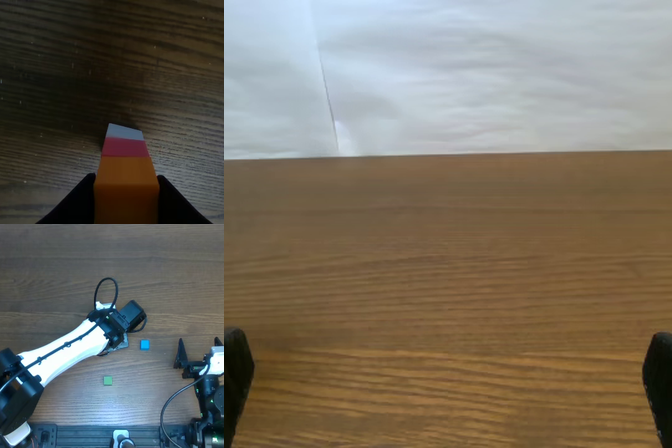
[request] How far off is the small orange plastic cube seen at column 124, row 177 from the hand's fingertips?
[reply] 0.7 inches
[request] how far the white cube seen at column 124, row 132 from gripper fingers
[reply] 2.1 inches
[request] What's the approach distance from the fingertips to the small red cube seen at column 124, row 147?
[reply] 0.9 inches
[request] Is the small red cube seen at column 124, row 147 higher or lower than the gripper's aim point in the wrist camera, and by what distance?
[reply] up: 0.2 inches
